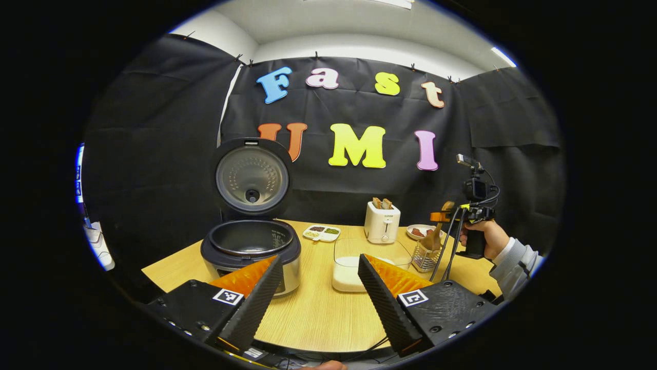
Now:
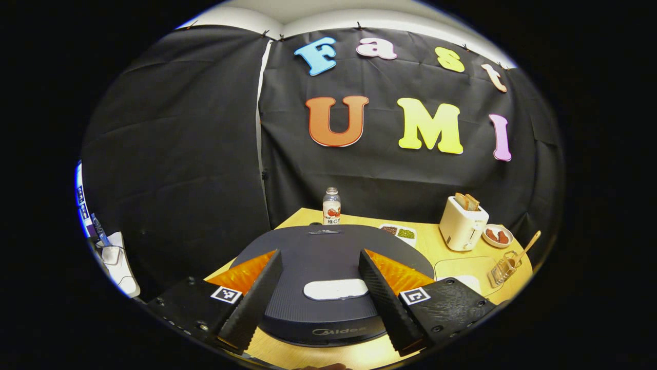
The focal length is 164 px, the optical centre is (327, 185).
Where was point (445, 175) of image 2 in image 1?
[369, 186]
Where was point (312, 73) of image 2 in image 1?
[266, 101]
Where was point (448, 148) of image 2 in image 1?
[372, 164]
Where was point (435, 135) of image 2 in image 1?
[360, 154]
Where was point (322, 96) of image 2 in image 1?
[271, 122]
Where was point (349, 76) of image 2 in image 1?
[295, 105]
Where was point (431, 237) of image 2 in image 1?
[355, 234]
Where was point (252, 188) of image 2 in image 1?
[209, 197]
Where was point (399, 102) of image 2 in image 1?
[332, 127]
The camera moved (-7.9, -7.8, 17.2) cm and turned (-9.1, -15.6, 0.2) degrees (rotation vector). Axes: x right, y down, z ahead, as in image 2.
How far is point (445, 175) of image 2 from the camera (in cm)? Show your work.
In image 1: (369, 186)
Lens distortion: too large to triangulate
Depth: about 62.0 cm
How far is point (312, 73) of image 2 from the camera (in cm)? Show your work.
In image 1: (266, 101)
Lens distortion: too large to triangulate
Depth: about 67.3 cm
